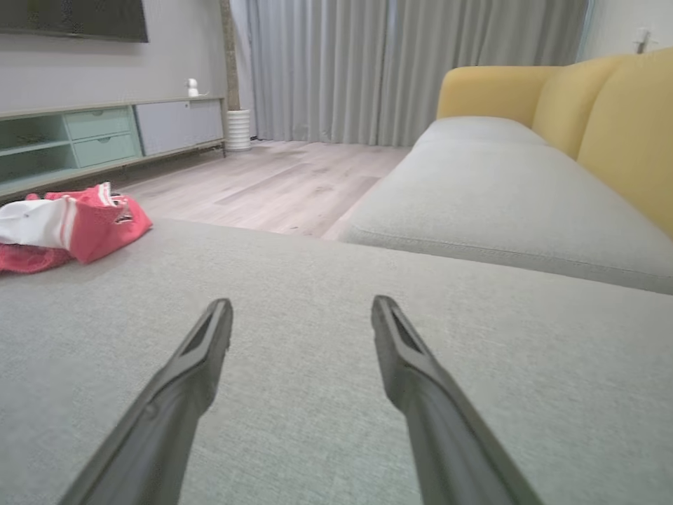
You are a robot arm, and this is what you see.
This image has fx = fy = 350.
Q1. So how far away from us is the spot at [523, 212] in this picture (centimetres)?
A1. 64.0 centimeters

Q2. So how far away from us is the spot at [106, 402] in this picture (centimetres)?
A2. 20.5 centimeters

Q3. So how far away from us is the low TV cabinet located at [58, 140] in this picture (centimetres)?
A3. 177.8 centimeters

Q4. So how far away from us is the garment located at [29, 236] in this picture (centimetres)?
A4. 34.3 centimeters

